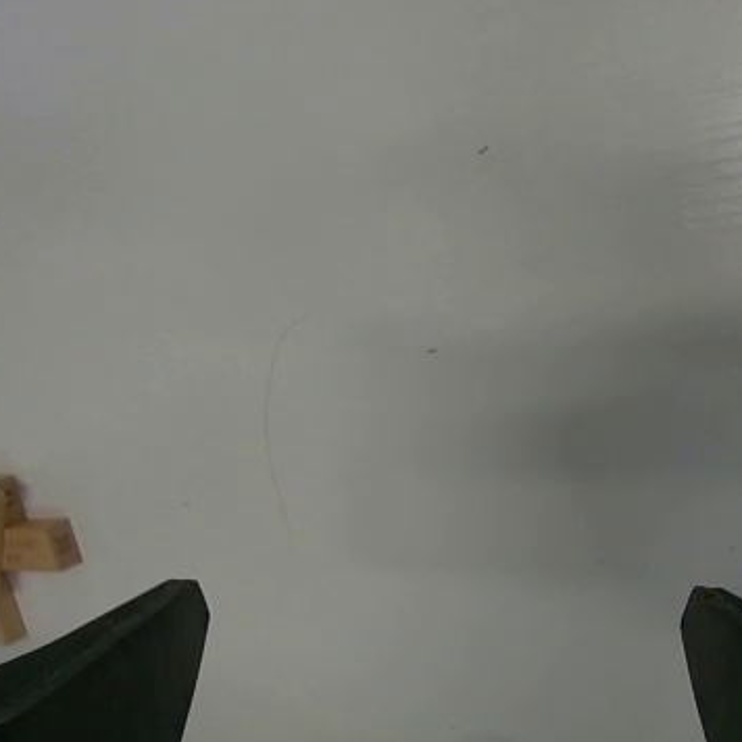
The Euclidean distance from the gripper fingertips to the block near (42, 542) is 13.1 in.
